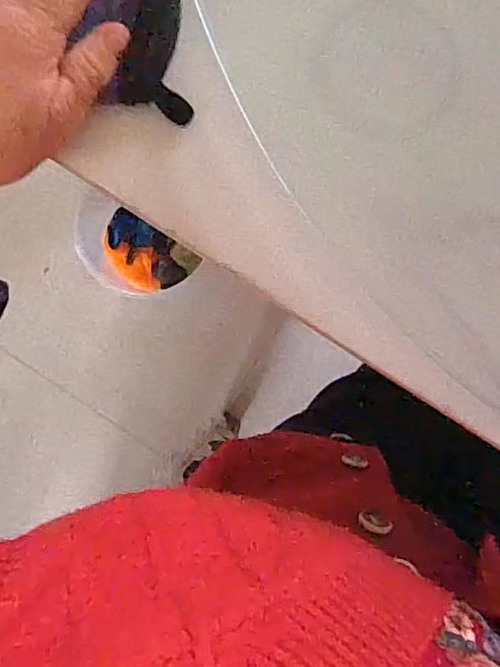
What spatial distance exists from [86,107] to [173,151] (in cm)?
4.8

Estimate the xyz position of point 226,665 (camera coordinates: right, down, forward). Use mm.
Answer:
(-7, 115, 223)

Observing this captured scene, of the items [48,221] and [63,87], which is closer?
[63,87]

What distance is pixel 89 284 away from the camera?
107.5 centimetres

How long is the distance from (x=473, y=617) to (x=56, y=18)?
372 mm

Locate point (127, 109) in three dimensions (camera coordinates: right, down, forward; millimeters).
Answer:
(-65, -122, 292)

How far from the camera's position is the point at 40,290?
3.475 feet

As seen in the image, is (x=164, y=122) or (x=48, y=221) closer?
(x=164, y=122)

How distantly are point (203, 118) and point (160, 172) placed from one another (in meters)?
0.038

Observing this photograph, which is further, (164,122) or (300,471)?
(300,471)

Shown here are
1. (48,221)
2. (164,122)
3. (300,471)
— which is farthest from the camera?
(48,221)

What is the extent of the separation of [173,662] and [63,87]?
0.246 metres

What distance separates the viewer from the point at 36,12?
0.255 metres

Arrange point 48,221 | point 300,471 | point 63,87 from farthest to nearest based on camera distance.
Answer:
1. point 48,221
2. point 300,471
3. point 63,87

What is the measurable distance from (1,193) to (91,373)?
1.181 ft

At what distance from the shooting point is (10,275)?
1026 millimetres

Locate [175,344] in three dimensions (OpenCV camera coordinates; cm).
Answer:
(-13.7, 0.5, 109.8)

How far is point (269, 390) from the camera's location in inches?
41.79

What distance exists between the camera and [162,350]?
3.604 feet

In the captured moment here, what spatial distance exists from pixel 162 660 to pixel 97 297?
916mm

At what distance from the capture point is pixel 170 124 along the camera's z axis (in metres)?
0.295

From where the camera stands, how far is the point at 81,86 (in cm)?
27.0

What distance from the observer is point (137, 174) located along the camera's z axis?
0.298 meters
